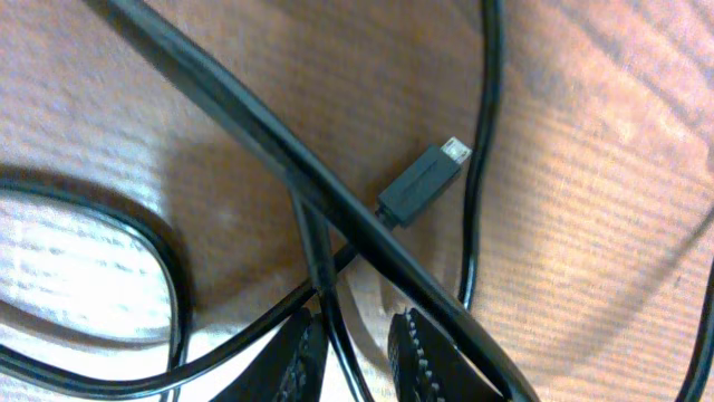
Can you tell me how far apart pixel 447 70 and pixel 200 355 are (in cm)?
9.9

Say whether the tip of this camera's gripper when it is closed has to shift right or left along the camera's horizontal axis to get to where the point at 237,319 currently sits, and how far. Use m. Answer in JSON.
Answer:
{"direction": "left", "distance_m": 0.031}

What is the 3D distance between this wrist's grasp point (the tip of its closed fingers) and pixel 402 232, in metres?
0.029

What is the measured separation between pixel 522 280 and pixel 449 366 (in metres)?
0.065

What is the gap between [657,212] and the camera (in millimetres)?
125

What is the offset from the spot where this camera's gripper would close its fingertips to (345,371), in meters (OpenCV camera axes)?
(-0.003, 0.013, 0.005)

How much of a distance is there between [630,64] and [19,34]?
15.4 centimetres

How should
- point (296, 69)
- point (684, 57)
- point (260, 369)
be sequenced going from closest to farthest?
point (260, 369) → point (296, 69) → point (684, 57)

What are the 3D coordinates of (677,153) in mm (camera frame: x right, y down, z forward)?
(107, -16, 121)

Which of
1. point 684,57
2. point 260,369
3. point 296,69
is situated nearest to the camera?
point 260,369

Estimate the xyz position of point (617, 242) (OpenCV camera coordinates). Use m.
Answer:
(0.089, 0.014, 0.123)

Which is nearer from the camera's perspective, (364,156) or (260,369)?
(260,369)

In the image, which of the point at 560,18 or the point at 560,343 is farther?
the point at 560,343

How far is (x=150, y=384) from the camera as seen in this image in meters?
0.089

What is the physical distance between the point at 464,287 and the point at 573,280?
4.3 cm

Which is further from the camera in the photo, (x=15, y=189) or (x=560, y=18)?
(x=560, y=18)

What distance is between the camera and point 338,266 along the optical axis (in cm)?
9.7

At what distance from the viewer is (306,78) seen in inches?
3.39

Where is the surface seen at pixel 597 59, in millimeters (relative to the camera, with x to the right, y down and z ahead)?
(70, -42, 105)

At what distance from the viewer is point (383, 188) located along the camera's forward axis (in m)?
0.097

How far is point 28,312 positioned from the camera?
3.24 inches

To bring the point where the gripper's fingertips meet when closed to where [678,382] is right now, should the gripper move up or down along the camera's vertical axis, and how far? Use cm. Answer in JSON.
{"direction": "down", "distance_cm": 4.1}

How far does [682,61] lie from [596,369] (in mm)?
110

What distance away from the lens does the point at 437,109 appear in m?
0.096

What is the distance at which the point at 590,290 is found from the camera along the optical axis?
0.410ft

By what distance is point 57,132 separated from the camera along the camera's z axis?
7.6cm

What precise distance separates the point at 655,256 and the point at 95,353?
17.7 centimetres
